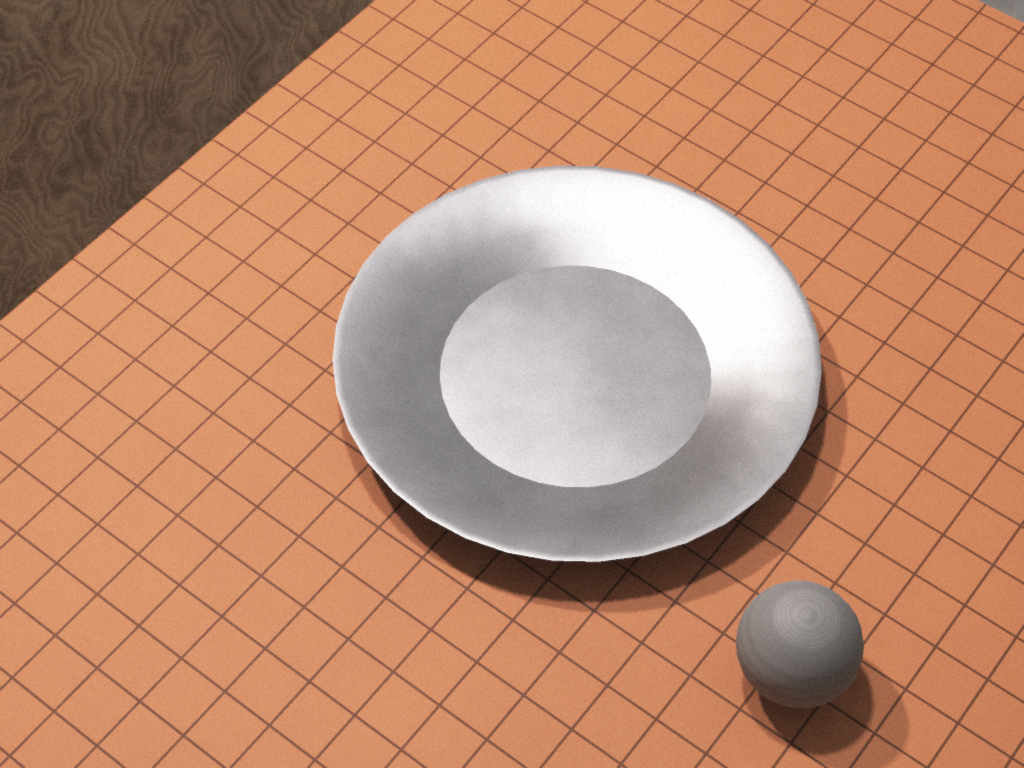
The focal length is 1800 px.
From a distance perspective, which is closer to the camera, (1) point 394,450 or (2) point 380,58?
(1) point 394,450

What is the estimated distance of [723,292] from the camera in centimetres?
70.9

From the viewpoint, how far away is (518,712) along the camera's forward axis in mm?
619

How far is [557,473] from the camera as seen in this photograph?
66.9 cm

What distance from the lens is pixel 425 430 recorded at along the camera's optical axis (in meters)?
0.673

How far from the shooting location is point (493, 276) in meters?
0.720

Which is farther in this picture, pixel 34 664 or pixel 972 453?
pixel 972 453

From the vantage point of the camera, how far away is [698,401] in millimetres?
688

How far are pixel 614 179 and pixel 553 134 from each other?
0.052 metres

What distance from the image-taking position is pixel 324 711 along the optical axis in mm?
619

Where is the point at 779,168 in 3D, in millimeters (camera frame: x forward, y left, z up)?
(761, -113, 91)

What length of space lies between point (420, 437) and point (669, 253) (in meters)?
0.132

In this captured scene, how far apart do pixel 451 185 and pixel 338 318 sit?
0.082m

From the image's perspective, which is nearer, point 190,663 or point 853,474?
point 190,663

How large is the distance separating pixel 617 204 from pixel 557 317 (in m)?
0.056

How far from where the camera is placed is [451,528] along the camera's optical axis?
63.8 cm

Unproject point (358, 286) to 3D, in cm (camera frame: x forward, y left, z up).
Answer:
(70.0, 6.0, 3.8)
